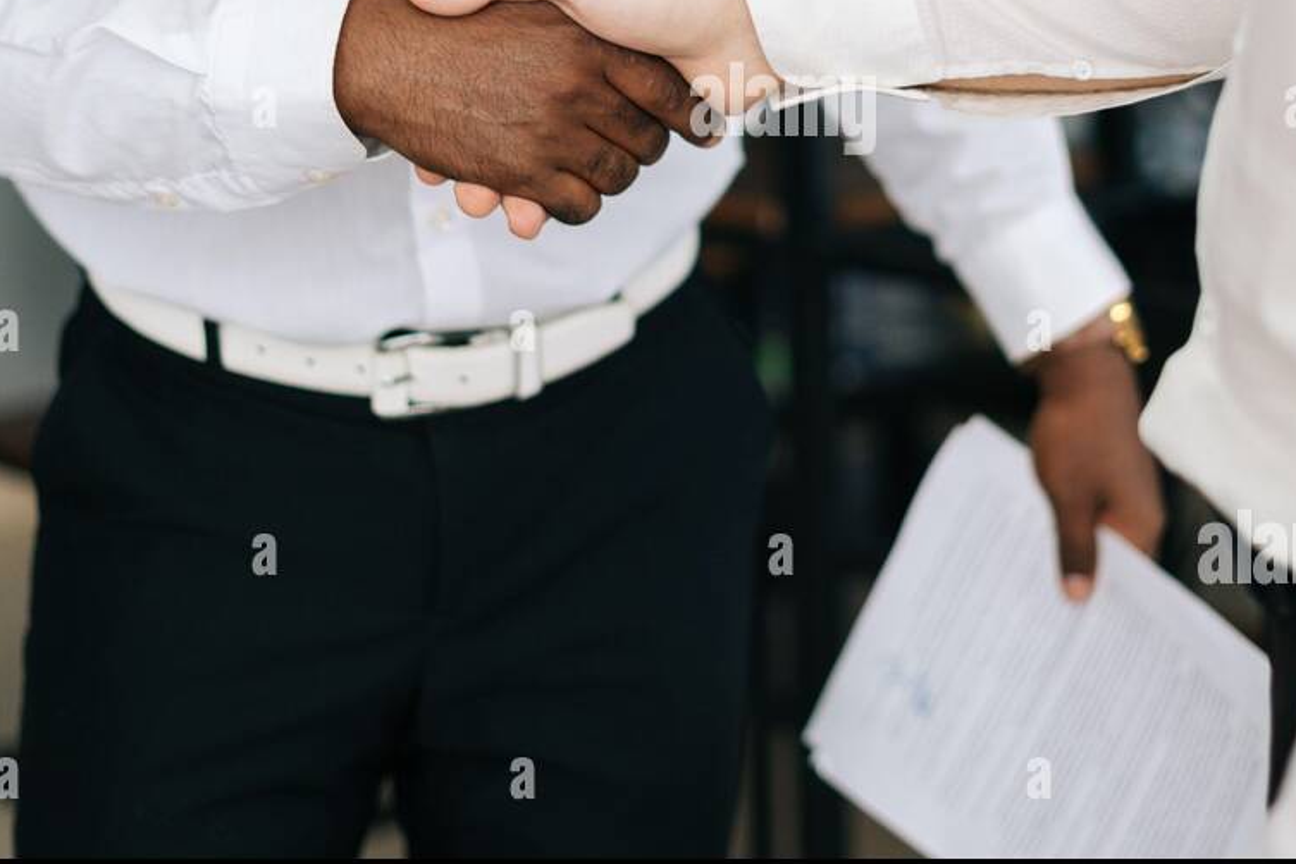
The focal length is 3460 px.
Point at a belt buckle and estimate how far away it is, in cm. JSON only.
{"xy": [403, 348], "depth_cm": 159.7}
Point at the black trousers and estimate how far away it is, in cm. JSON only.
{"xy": [393, 610], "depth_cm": 160.2}
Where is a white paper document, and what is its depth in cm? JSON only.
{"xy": [1038, 689], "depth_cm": 176.3}
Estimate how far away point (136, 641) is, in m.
1.591
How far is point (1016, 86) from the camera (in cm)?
139.9
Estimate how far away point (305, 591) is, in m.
1.591
